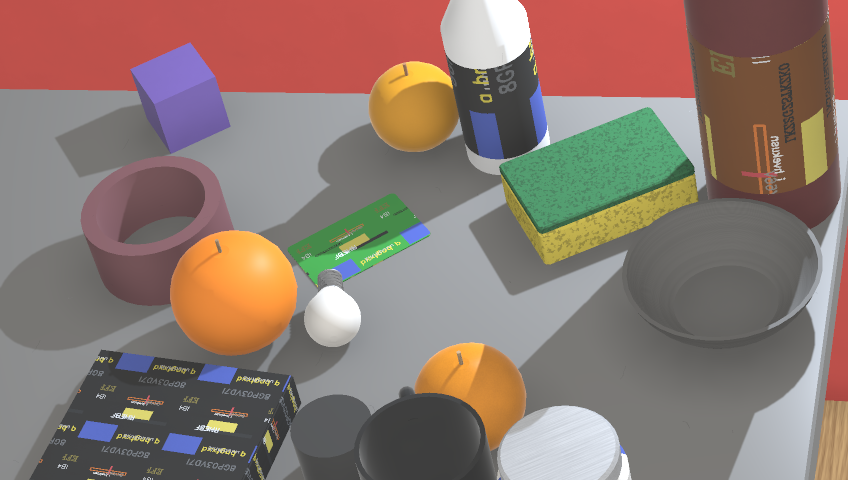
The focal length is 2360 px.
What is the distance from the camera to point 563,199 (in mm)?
1546

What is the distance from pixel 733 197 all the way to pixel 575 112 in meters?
0.176

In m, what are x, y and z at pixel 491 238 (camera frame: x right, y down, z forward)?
(0.045, -0.001, 1.584)

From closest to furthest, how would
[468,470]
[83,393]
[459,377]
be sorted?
[468,470] < [459,377] < [83,393]

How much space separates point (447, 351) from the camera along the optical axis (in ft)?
4.697

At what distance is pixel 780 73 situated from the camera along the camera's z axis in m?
1.441

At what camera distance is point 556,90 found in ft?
6.979

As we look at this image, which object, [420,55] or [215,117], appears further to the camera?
[420,55]

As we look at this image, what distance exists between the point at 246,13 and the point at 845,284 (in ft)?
2.026

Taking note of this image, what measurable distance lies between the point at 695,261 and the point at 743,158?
0.252 ft

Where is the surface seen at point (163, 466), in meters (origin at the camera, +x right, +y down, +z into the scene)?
(-0.161, 0.140, 1.452)

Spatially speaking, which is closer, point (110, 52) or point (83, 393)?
point (83, 393)

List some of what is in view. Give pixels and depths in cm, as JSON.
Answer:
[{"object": "bowl", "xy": [722, 272], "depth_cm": 151.8}, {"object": "bulb", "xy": [332, 312], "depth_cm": 151.1}]

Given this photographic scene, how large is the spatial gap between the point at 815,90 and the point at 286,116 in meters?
0.423

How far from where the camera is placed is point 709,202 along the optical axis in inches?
59.82

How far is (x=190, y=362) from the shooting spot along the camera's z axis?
1512 mm

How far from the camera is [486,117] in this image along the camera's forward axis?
5.219ft

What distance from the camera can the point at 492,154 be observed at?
5.297 ft
